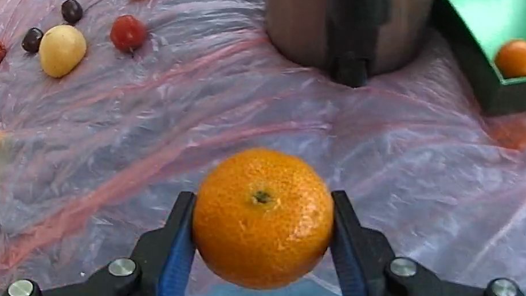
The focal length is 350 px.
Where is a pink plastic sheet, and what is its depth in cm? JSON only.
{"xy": [66, 170], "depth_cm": 22.8}
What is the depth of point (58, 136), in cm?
25.1
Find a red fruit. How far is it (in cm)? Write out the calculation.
Position in the image: (126, 32)
Edge pixels: (118, 49), (137, 19)
Size in pixels = √((137 - 118)² + (49 - 19)²) = 36 px
True size ≈ 3.2 cm
Distance = focal length · true size / size in pixels = 350 · 3.2 / 36 = 31.1 cm
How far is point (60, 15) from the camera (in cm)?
37.4
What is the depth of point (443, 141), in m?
0.190
